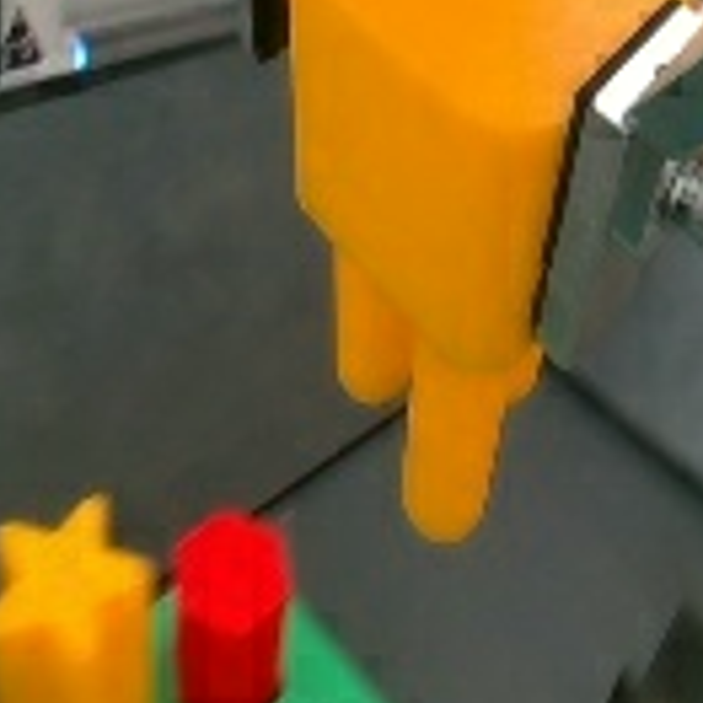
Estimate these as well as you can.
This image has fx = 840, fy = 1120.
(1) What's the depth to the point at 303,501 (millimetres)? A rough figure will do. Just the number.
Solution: 530
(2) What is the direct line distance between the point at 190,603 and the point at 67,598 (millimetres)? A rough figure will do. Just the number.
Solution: 76
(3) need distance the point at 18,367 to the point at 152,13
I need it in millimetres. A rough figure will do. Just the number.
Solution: 658
